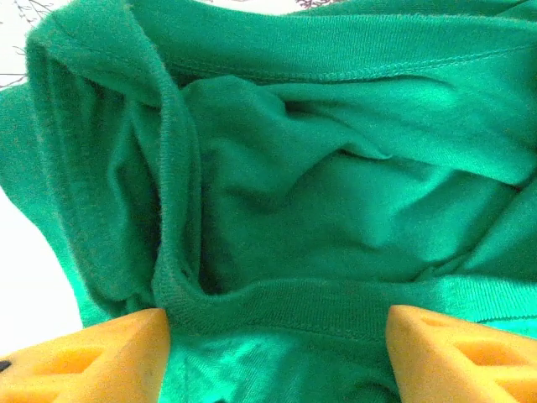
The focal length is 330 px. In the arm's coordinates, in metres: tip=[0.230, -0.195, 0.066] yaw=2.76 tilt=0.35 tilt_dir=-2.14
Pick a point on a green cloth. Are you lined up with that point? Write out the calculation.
Green cloth: pixel (271, 180)
Where the gripper would land: (274, 303)
Offset right in the picture ≈ -0.001 m
Offset up in the picture ≈ 0.040 m
Picture right, in the arm's axes = (cos(yaw), sin(yaw)) = (cos(2.76), sin(2.76)) = (-0.928, 0.372)
Picture up, in the arm's axes = (-sin(yaw), cos(yaw)) = (-0.372, -0.928)
Move = offset right · picture right + offset up · picture up = -0.001 · (-0.928, 0.372) + 0.040 · (-0.372, -0.928) = (-0.014, -0.037) m
Target = tip + move = (0.230, -0.195) + (-0.014, -0.037) = (0.216, -0.232) m
Distance to move = √((-0.014)² + (-0.037)²) = 0.040 m
Lined up (within 0.02 m)? 0.040 ≥ 0.02, so no
